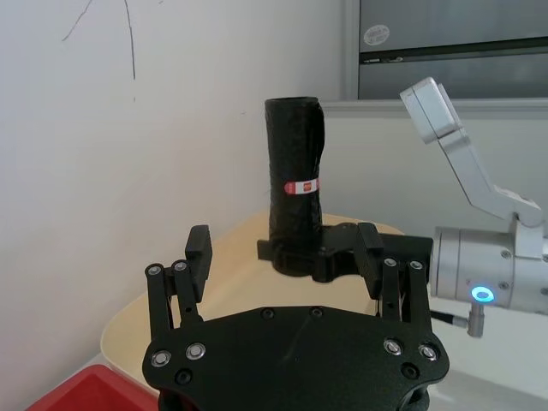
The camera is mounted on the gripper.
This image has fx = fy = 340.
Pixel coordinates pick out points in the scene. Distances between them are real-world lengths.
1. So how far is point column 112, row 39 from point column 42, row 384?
~0.375 m
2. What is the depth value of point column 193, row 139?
~0.487 m
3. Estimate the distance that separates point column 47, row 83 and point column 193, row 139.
~0.200 m
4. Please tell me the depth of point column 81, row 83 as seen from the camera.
~0.341 m
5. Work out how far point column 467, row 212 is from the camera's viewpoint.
~0.647 m
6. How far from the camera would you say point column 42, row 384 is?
~0.355 m
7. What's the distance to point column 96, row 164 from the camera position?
~0.367 m
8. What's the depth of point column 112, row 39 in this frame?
~0.360 m
